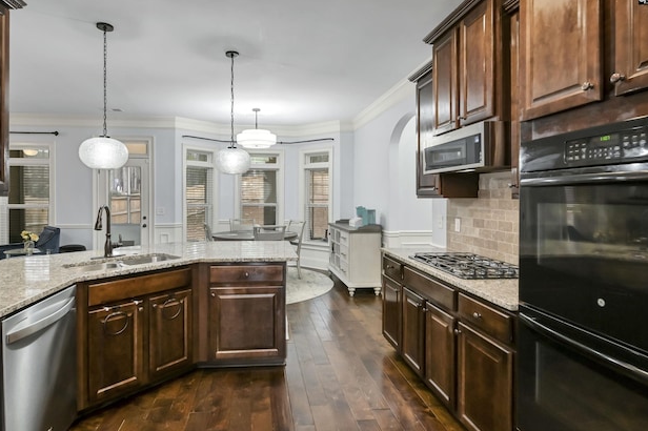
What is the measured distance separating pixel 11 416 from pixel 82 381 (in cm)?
71

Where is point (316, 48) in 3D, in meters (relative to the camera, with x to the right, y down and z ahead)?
(-0.07, -1.55, 3.91)

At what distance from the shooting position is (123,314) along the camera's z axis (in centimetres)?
263

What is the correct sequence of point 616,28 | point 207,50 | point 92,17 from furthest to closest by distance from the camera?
point 207,50 > point 92,17 > point 616,28

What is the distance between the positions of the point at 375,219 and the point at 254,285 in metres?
3.21

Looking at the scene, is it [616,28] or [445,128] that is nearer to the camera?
[616,28]

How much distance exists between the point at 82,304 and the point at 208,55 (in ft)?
8.68

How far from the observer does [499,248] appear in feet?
9.54

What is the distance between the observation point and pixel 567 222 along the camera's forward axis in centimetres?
147

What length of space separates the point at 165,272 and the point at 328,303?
269 cm

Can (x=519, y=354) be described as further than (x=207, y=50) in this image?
No

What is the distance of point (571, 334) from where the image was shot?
145cm

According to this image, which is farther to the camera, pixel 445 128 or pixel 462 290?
pixel 445 128

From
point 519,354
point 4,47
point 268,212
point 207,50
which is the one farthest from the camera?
point 268,212

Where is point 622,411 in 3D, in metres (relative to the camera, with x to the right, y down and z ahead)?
(0.91, 0.60, 1.28)

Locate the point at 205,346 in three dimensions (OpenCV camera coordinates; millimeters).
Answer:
(-892, 987, 3155)

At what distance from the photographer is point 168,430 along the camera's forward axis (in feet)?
7.84

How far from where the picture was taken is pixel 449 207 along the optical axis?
12.0 feet

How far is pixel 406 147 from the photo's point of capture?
5.72m

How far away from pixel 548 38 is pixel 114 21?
3.15 metres

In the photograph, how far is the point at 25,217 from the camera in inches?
275

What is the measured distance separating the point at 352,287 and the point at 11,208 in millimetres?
5787

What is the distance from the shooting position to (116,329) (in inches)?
102
